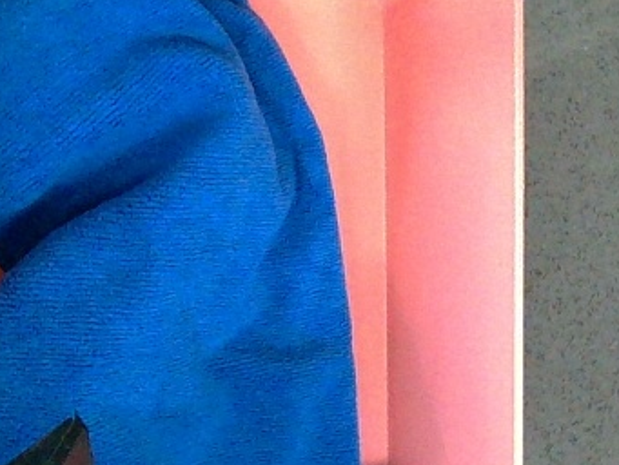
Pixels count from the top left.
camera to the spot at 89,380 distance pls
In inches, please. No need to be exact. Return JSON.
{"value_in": 11}
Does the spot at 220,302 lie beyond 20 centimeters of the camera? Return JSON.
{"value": true}
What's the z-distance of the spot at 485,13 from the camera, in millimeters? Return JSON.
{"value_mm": 313}
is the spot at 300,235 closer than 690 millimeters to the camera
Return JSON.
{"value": true}
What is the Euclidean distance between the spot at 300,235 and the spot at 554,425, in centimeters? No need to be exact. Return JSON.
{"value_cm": 21}
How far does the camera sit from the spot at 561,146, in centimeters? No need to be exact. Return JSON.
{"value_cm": 43}
